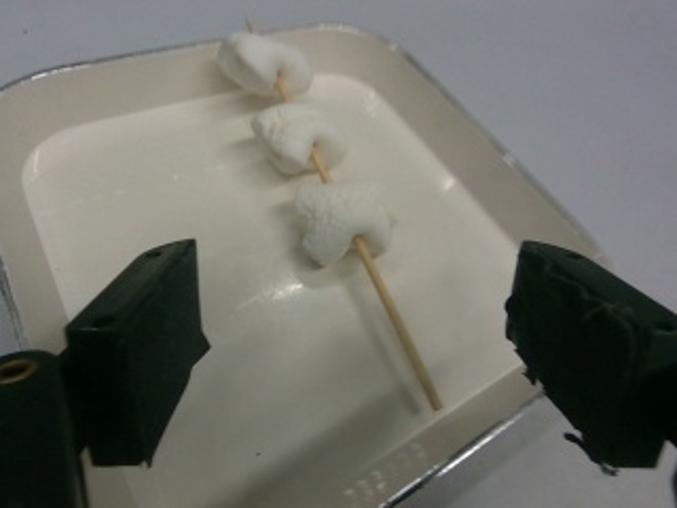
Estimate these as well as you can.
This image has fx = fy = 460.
What's the white marshmallow at (254,58)'s width in cm? Leave out the unit. 1.8
How far is it from the white marshmallow at (254,58) over to the white tray at (117,164) in cm? Leave out the unit. 5.8
What is the depth value of the white tray in cm? Leave out the unit. 14.7
Guess how far the thin wooden skewer at (360,246) is from the lens. Answer in cm. Leave out the unit. 13.5
